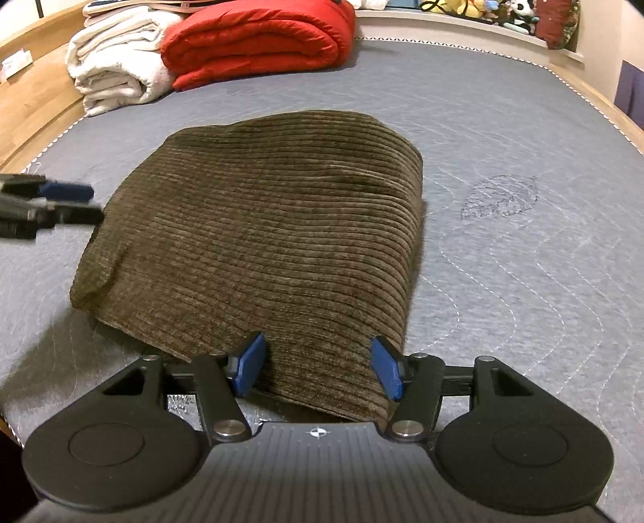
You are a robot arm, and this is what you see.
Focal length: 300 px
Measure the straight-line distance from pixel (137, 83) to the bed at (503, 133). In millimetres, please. 1077
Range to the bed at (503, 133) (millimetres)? 404
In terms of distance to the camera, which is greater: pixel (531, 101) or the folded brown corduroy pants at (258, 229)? pixel (531, 101)
